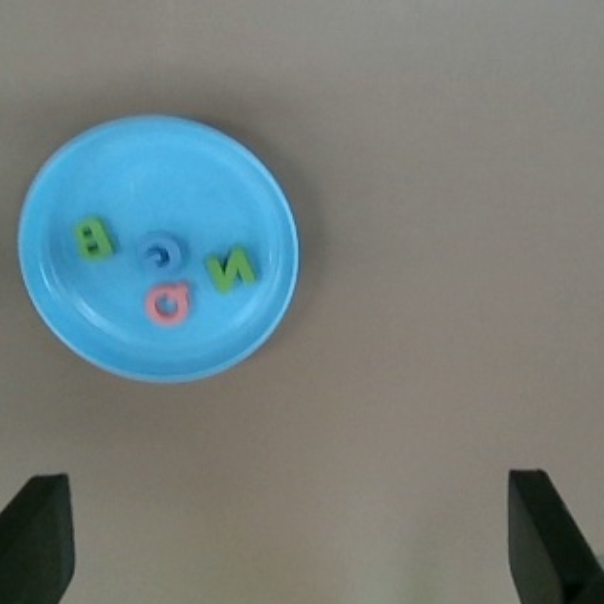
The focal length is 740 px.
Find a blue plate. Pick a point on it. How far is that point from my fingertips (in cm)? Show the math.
Where the fingertips would meet: at (289, 484), depth ≈ 16.4 cm
Blue plate: at (157, 232), depth ≈ 54.6 cm
Ahead = object depth - fingertip depth = 54.6 - 16.4 = 38.2 cm
Right of the fingertips ≈ -12.3 cm
Down from the fingertips ≈ -4.7 cm
Total distance = √(ahead² + right² + down²) = √(38.2² + (-12.3)² + (-4.7)²) = 40.4 cm
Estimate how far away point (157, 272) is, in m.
0.55
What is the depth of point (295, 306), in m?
0.57
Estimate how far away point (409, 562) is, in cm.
63.6
